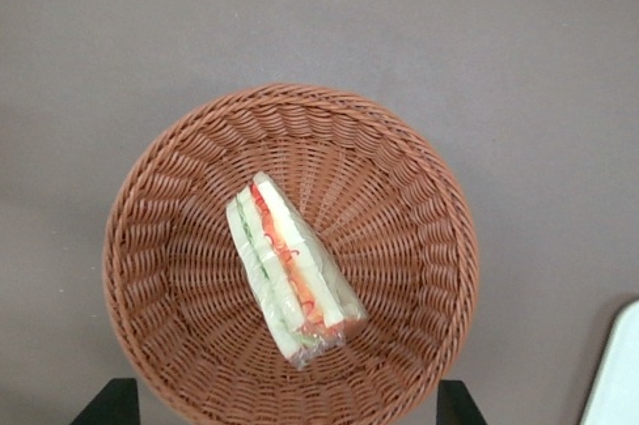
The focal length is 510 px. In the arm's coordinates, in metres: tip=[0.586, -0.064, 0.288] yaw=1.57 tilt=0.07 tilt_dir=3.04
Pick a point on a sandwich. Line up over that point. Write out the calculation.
Sandwich: pixel (309, 304)
Spot straight below the gripper: (308, 277)
Error right in the image ≈ 0.000 m
Error up in the image ≈ -0.016 m
Image right, in the arm's axes = (cos(yaw), sin(yaw)) = (cos(1.57), sin(1.57)) = (0.001, 1.000)
Image up, in the arm's axes = (-sin(yaw), cos(yaw)) = (-1.000, 0.001)
Move = error right · image right + error up · image up = 0.000 · (0.001, 1.000) + (-0.016) · (-1.000, 0.001) = (0.016, 0.000) m
Target = tip + move = (0.586, -0.064) + (0.016, 0.000) = (0.602, -0.064) m
Length of the move = √(0.016² + 0.000²) = 0.016 m
Lined up before the move (within 0.02 m)? 0.016 < 0.02, so yes
